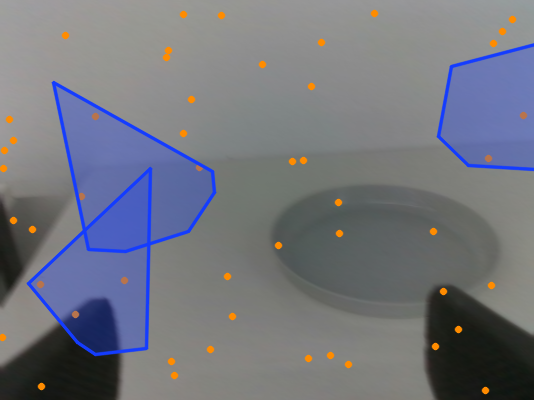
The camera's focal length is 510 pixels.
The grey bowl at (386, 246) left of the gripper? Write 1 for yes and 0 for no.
0
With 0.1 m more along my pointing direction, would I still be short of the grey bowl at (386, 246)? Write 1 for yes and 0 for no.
1
